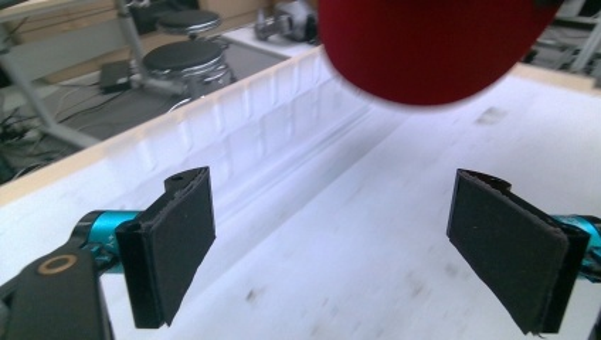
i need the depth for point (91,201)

0.294 m

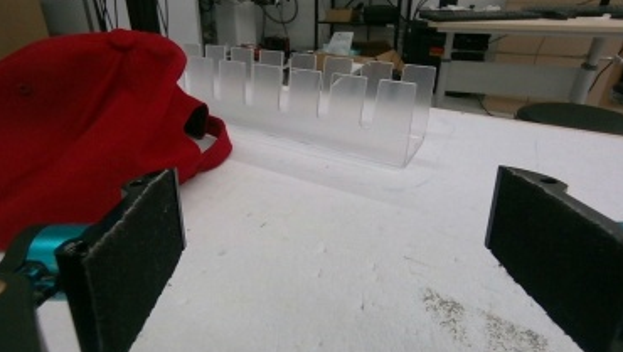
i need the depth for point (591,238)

0.069 m

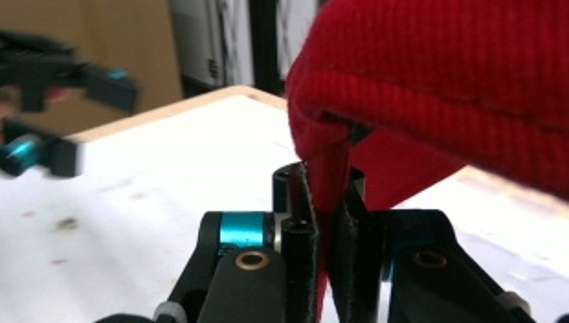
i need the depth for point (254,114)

0.608 m

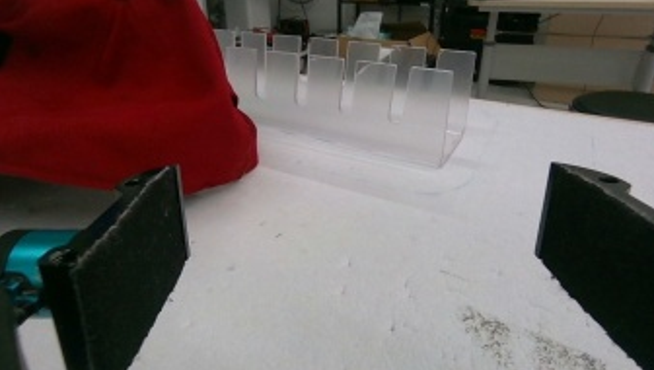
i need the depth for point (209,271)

0.200 m

